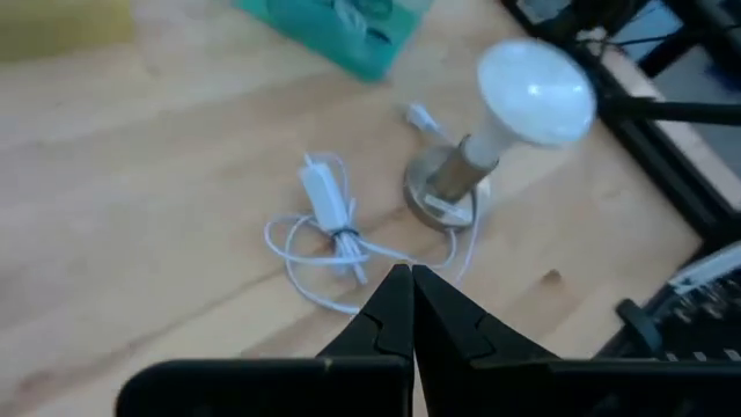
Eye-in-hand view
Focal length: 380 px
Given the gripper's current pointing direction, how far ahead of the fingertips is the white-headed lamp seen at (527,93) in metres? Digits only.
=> 0.179
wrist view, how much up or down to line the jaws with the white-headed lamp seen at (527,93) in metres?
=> up: 0.044
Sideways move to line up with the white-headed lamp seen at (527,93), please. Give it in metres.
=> right: 0.098
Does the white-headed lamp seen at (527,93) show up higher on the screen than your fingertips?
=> yes
